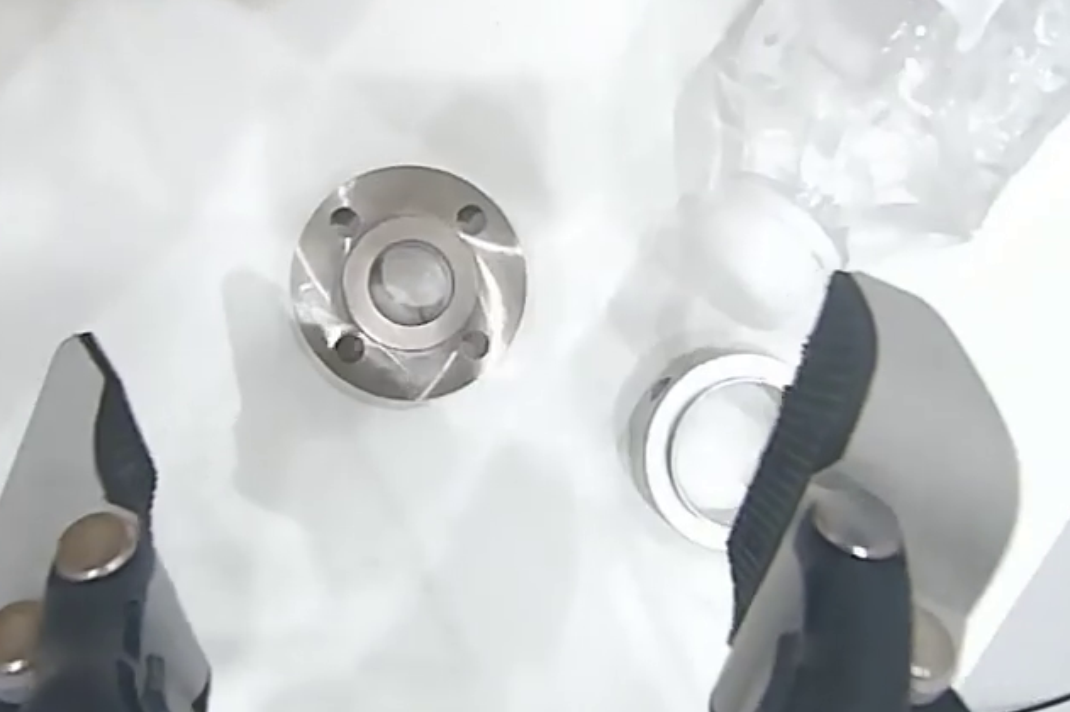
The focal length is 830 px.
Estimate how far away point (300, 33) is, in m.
0.20
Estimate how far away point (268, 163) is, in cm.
19.9
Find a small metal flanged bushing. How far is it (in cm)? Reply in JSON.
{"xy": [407, 272], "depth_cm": 19.6}
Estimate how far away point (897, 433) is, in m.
0.09
